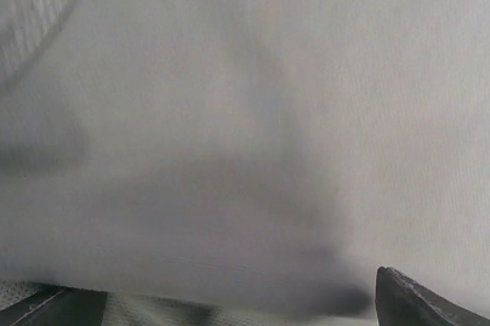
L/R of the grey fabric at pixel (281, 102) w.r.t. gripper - Right.
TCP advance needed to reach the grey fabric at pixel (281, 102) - 3.8 cm.
